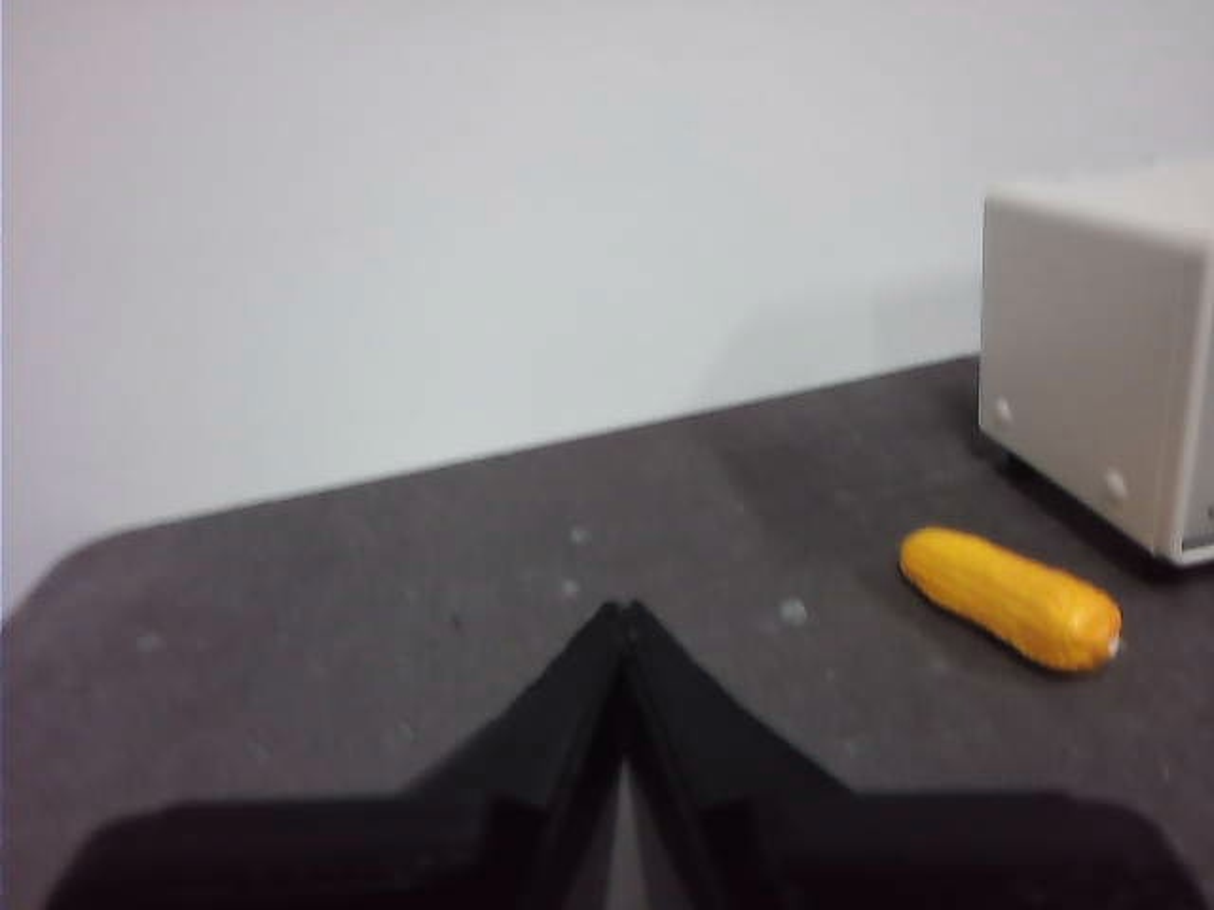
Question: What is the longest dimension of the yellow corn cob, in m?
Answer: 0.128 m

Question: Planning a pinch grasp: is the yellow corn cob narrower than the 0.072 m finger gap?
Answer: yes

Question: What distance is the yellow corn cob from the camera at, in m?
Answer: 0.439 m

